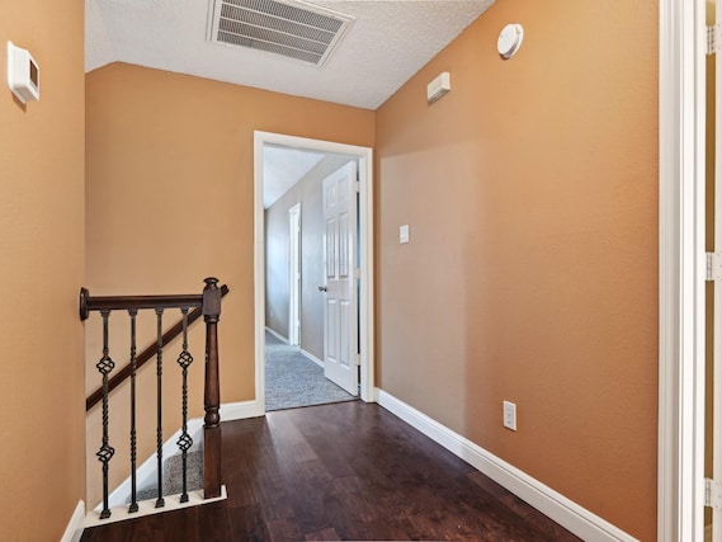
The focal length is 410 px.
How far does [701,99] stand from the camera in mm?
1245

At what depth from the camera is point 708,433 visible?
50.9 inches

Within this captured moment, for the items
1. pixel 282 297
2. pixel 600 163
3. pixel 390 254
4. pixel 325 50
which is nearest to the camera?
pixel 600 163

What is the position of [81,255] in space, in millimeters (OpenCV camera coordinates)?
(-1179, -64, 1784)

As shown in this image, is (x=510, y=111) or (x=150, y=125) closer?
(x=510, y=111)

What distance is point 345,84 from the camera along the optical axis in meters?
2.99

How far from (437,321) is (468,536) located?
1.20 m

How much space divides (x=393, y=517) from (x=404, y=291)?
152cm

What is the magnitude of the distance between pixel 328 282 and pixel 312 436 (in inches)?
71.6

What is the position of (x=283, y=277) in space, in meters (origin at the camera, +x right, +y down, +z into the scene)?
(-1.31, 0.11, 7.03)

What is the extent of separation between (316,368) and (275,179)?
3.04 meters

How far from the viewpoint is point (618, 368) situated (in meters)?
1.44

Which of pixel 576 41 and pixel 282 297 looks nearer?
pixel 576 41

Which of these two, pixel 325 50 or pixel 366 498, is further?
pixel 325 50

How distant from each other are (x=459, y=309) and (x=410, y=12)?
162cm

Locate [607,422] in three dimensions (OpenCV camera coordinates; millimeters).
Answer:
(912, 559, 1481)

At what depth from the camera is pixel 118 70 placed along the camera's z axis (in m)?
2.74

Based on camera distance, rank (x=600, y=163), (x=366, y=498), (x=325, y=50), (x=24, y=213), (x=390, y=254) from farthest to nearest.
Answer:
(x=390, y=254)
(x=325, y=50)
(x=366, y=498)
(x=600, y=163)
(x=24, y=213)

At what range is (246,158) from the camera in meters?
3.06

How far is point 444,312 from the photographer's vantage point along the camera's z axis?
2.46m

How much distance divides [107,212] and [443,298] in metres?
2.21

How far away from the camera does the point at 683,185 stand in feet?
4.05

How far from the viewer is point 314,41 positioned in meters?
2.45
